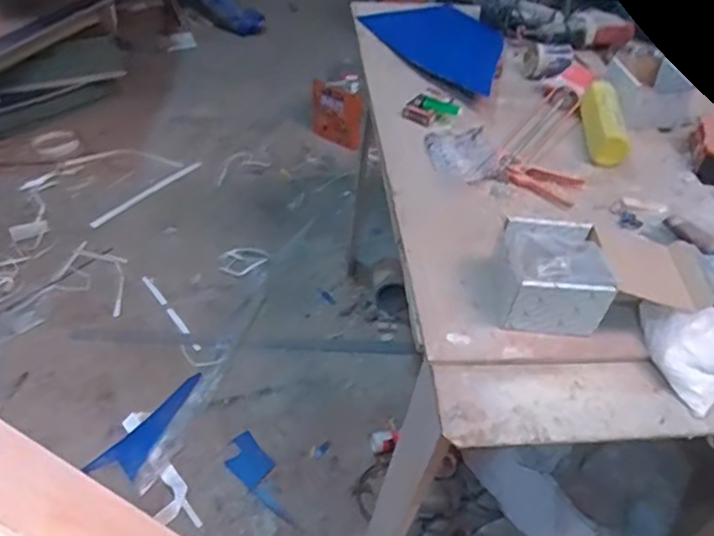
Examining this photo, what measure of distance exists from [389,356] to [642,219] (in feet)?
3.06

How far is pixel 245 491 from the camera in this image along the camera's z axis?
58.25 inches

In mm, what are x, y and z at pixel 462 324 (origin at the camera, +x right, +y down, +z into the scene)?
(135, 73, 800)

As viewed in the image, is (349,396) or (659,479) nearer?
(659,479)

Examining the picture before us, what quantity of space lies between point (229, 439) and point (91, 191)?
1120 millimetres

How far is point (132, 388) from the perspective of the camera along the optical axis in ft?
5.39

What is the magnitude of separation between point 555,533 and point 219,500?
755 millimetres

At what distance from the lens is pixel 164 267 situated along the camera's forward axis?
77.80 inches

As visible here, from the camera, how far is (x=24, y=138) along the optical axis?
2.36 metres

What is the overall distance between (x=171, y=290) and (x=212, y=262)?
0.510ft

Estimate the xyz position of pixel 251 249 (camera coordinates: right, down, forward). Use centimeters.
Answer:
(-34.2, -6.1, 202.8)

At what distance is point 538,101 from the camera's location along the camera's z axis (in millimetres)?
1207

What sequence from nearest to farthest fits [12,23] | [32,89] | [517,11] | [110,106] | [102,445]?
1. [517,11]
2. [102,445]
3. [12,23]
4. [32,89]
5. [110,106]

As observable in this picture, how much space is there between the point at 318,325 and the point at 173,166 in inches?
35.36

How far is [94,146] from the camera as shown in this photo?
261.9 cm

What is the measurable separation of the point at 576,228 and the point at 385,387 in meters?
0.95

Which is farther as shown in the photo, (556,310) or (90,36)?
(90,36)

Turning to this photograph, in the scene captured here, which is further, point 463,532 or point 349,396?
point 349,396

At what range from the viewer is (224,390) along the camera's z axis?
1675 mm

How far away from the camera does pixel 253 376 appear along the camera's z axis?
5.621 feet

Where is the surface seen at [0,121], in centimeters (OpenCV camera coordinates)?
(-131.2, -53.9, 229.9)

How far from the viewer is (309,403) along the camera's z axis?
1.66 m

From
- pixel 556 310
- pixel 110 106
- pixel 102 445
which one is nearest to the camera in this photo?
pixel 556 310
